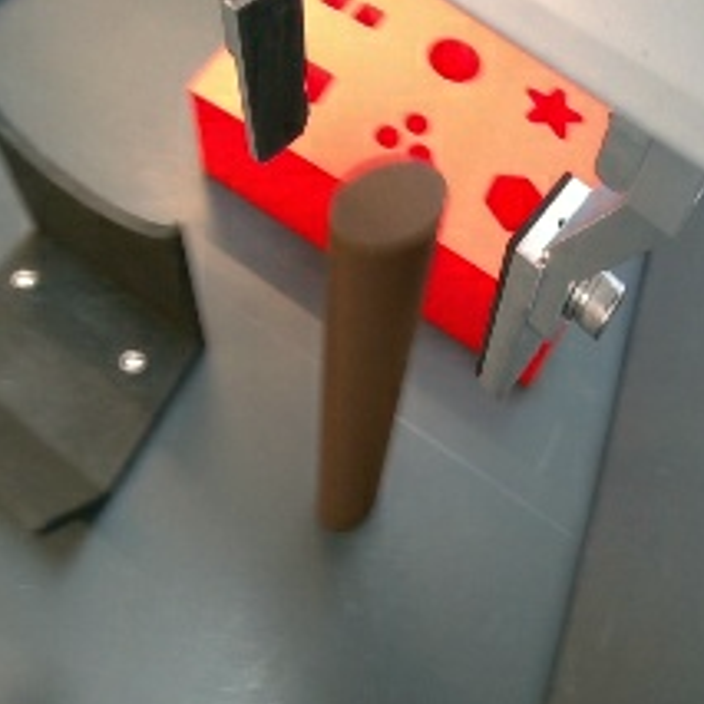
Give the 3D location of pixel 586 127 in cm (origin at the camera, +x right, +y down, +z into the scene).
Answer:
(14.2, -10.2, 30.7)

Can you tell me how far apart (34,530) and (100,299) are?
10.9cm

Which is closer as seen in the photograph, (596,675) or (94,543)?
(596,675)

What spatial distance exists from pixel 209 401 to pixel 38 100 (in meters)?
0.219

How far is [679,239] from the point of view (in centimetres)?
31.8

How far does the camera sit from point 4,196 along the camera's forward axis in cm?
31.3

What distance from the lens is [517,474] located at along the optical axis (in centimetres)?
26.8

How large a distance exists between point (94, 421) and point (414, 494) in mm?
161

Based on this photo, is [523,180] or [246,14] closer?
[246,14]

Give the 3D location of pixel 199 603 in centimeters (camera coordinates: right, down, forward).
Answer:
(-6.8, 8.4, 23.2)

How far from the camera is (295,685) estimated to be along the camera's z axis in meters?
0.222

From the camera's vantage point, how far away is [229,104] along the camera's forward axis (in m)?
0.289

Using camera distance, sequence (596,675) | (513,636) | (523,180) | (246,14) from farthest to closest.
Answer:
1. (523,180)
2. (513,636)
3. (596,675)
4. (246,14)

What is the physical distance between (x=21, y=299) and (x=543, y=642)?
29.6 cm

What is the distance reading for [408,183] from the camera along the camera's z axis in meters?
0.138

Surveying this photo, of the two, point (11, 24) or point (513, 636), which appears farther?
point (11, 24)

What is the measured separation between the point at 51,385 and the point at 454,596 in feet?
0.700

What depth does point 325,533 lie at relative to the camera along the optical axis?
0.816 feet

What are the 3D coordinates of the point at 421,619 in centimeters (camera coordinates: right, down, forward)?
(3.2, 9.2, 23.7)

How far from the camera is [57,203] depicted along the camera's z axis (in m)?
0.259

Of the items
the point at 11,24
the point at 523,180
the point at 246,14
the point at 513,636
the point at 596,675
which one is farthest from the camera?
the point at 11,24

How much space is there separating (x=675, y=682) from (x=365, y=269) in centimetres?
17.1

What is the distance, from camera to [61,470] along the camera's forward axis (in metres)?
0.237
